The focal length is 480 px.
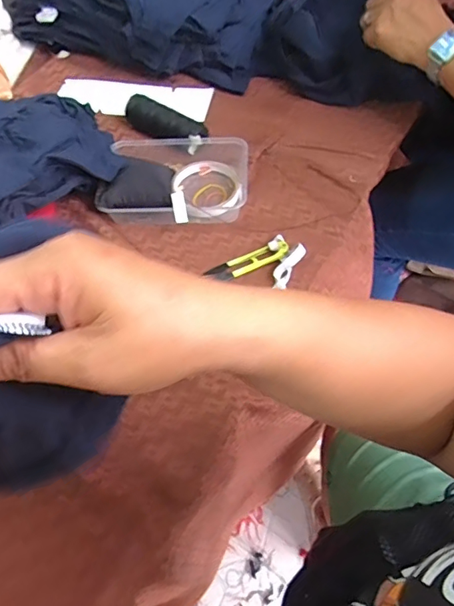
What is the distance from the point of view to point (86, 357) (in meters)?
0.184

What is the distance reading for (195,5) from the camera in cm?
67.9

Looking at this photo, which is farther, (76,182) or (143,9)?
(143,9)

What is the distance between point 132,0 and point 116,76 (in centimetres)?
10.8

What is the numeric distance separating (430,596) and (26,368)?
209mm

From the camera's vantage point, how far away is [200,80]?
71.2 centimetres

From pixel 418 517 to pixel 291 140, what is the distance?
1.533ft

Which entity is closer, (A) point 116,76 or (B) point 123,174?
(B) point 123,174

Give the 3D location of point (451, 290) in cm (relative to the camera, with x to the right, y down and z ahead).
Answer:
(58.9, -3.4, 126.0)

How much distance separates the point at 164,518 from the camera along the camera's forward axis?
388mm

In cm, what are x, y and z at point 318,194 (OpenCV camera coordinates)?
(11.1, -13.1, 58.3)

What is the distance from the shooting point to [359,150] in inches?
24.70

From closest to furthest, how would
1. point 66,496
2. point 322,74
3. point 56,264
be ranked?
point 56,264 < point 66,496 < point 322,74

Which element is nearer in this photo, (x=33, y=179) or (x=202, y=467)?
(x=202, y=467)

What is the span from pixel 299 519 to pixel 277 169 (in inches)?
28.81

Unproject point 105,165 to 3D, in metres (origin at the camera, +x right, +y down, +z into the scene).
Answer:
(-0.136, -0.153, 0.536)

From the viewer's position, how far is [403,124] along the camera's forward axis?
65.5 centimetres

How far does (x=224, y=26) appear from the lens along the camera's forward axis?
71.0cm

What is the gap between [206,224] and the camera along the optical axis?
56.4 centimetres

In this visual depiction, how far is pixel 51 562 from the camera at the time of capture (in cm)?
35.9

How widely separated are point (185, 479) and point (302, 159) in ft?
1.378

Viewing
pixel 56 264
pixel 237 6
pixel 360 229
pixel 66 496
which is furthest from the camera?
pixel 237 6

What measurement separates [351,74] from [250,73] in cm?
14.7
